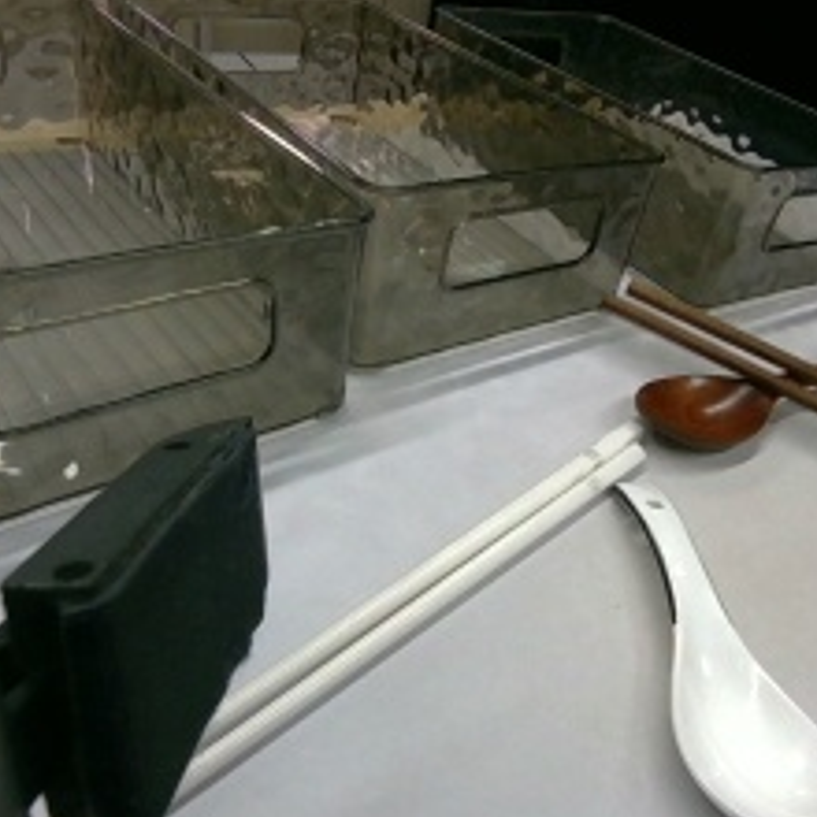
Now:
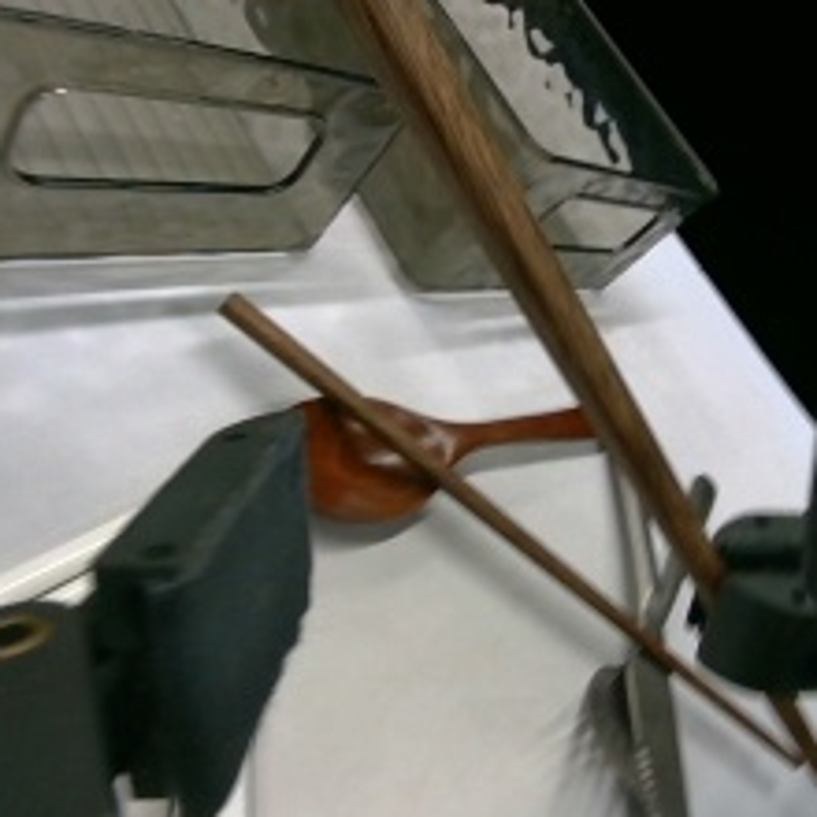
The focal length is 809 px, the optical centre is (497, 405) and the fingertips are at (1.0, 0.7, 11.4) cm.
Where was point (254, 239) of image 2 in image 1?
[576, 304]
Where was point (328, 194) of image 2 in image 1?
[613, 259]
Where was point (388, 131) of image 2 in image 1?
[641, 199]
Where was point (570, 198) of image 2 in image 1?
[788, 199]
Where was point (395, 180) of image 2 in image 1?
[655, 239]
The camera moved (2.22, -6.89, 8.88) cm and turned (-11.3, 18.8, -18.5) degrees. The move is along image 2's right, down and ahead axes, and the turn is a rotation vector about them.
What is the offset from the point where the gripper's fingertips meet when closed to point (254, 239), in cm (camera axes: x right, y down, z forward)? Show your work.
Same point in image 1: (576, 304)
Lens distortion: small
Corrected for the turn = (576, 304) rotated by (11.3, -18.8, 18.5) degrees = (366, 123)
Shift in y = 123 - 239 = -116 px
Pixels from centre = 123 - 405 = -282 px
Depth = (focal length * move down - pixels from centre * move ahead) / shift = (809 * (-6.89) - (-282) * 8.88) / (-116) = (-5574.01 - (-2504.16)) / (-116) = -3069.85 / (-116) = 26.5 cm
Right of the camera = (x - centre x) * depth / focal length = (254 - 497) * 26.5 / 809 = -8.0 cm
Down from the camera = (y - centre y) * depth / focal length = (239 - 405) * 26.5 / 809 = -5.4 cm
From the fingertips = (right, down, depth) - fingertips = (-8.0, -5.4, 26.5) - (1.0, 0.7, 11.4) = (-9.0, -6.1, 15.1) cm
Between the fingers? no
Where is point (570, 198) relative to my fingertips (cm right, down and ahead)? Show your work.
Same point in image 1: (788, 199)
Lens distortion: small
Corrected for the turn = (788, 199) rotated by (11.3, -18.8, 18.5) degrees = (597, 105)
Shift in y = 105 - 198 = -93 px
Pixels from centre = 105 - 405 = -300 px
Depth = (focal length * move down - pixels from centre * move ahead) / shift = (809 * (-6.89) - (-300) * 8.88) / (-93) = (-5574.01 - (-2664)) / (-93) = -2910.01 / (-93) = 31.3 cm
Right of the camera = (x - centre x) * depth / focal length = (570 - 497) * 31.3 / 809 = 2.8 cm
Down from the camera = (y - centre y) * depth / focal length = (198 - 405) * 31.3 / 809 = -8.0 cm
From the fingertips = (right, down, depth) - fingertips = (2.8, -8.0, 31.3) - (1.0, 0.7, 11.4) = (1.8, -8.7, 19.9) cm
Between the fingers? no
